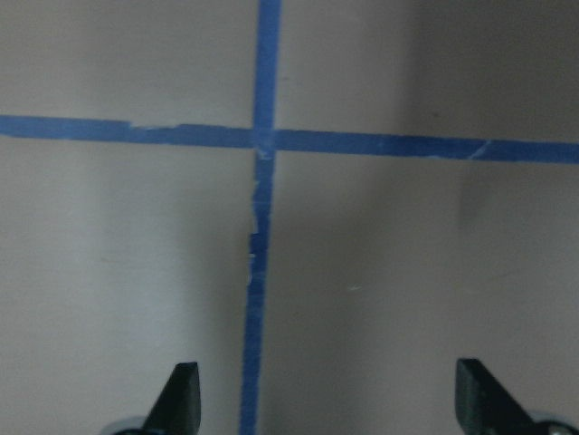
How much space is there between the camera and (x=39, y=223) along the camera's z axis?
0.211m

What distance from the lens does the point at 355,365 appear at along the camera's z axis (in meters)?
0.232

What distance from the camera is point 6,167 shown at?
0.204 meters

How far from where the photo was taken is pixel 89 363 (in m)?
0.231

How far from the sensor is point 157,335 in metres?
0.227

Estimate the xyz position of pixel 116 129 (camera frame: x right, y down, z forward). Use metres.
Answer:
(-0.083, -0.043, 0.199)

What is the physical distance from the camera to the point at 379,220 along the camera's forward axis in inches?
8.32

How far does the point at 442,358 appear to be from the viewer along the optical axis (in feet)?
0.760

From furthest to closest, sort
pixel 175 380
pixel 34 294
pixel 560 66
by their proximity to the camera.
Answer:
1. pixel 34 294
2. pixel 560 66
3. pixel 175 380

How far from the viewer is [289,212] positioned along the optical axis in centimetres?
21.0

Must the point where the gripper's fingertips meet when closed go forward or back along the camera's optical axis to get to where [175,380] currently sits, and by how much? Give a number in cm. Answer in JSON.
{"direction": "back", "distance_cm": 2.8}

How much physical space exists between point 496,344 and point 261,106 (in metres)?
0.179

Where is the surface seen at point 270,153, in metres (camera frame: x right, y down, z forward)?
(-0.010, -0.032, 0.202)

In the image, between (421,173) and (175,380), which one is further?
(421,173)

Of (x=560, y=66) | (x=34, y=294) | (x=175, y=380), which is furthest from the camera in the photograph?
(x=34, y=294)

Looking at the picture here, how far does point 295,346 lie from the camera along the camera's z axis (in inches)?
9.01

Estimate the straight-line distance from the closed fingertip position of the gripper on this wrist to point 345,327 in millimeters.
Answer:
68

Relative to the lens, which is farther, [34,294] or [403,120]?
[34,294]

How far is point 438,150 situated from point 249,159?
0.091 m

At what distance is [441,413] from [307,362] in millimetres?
85

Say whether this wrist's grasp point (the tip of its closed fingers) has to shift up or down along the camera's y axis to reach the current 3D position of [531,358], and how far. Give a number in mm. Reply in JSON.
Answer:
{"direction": "down", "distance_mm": 20}

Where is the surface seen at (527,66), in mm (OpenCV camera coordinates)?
(109, -70, 193)

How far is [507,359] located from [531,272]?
0.170 feet

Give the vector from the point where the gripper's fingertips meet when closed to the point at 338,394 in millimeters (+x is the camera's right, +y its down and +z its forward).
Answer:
(14, 41, 77)

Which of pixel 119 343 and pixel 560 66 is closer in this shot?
pixel 560 66

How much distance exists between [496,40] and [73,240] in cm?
22.5

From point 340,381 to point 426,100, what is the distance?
0.155 m
